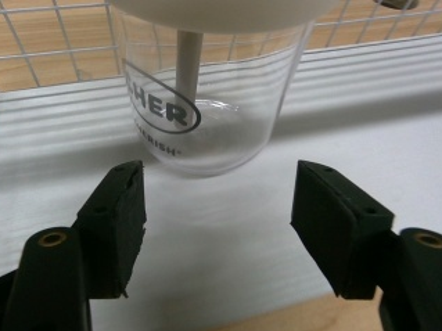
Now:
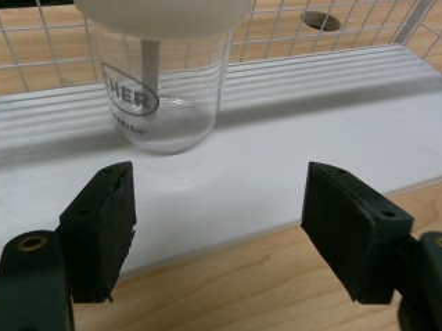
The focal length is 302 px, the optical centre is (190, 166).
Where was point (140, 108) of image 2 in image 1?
[174, 124]
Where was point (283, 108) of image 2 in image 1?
[353, 114]
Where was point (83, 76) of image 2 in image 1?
[104, 67]
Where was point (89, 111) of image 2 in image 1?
[108, 114]
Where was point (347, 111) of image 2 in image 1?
[438, 119]
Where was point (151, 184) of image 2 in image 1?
[183, 217]
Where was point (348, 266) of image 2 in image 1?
on the gripper
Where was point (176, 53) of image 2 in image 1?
[232, 50]
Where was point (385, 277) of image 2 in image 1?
on the gripper
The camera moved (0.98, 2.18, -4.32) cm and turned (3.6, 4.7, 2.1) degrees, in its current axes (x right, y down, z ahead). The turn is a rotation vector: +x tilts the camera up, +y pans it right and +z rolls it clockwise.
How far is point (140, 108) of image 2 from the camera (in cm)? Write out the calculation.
In image 1: (174, 124)
Lens distortion: small
Without the rotation = (174, 124) rotated by (-3.6, -4.7, -2.1) degrees = (148, 144)
Disparity in y = 144 - 108 = 36 px
Pixels from centre = 144 - 166 = -22 px
Depth = (focal length * move down - pixels from centre * move ahead) / disparity = (302 * 2.18 - (-22) * (-4.32)) / 36 = (658.36 - 95.04) / 36 = 563.32 / 36 = 15.6 cm
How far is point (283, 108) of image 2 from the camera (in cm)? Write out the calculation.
In image 1: (353, 114)
Lens distortion: small
Without the rotation = (353, 114) rotated by (-3.6, -4.7, -2.1) degrees = (319, 130)
Disparity in x = 319 - 283 = 36 px
Pixels from centre = 319 - 190 = 129 px
Depth = (focal length * move right - pixels from centre * move ahead) / disparity = (302 * 0.98 - 129 * (-4.32)) / 36 = (295.96 - (-557.28)) / 36 = 853.24 / 36 = 23.7 cm
